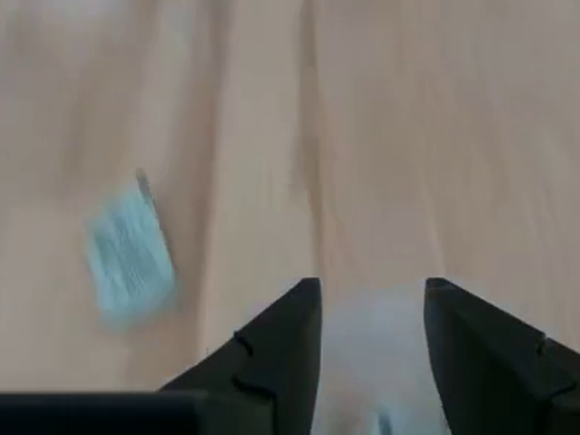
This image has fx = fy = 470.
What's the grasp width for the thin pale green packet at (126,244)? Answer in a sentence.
That'd be about 3.2 cm.
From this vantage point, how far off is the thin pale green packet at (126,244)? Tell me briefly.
19.6 cm, roughly.
